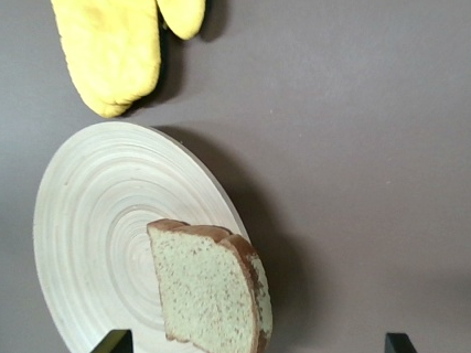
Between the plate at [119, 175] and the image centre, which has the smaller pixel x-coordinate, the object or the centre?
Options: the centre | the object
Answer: the object
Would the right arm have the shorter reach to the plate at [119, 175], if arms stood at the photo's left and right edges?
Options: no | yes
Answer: no
